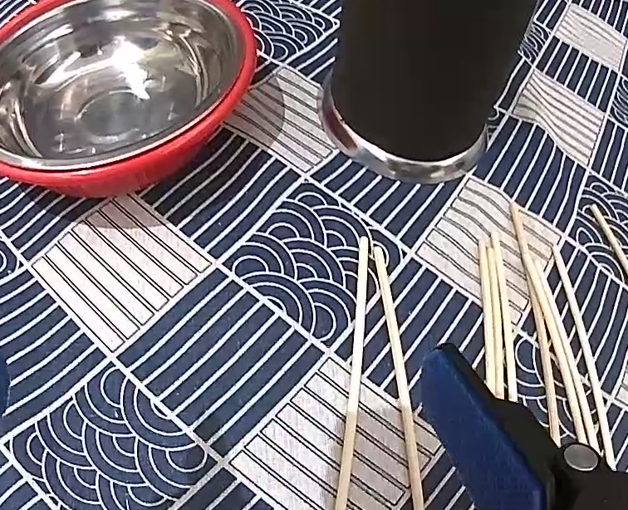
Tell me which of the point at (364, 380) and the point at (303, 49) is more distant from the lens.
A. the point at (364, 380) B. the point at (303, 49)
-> B.
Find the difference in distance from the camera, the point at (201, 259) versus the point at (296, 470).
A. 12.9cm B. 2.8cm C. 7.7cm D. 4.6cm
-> D.
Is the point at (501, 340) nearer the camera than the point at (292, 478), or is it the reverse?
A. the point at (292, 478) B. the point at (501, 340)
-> A.
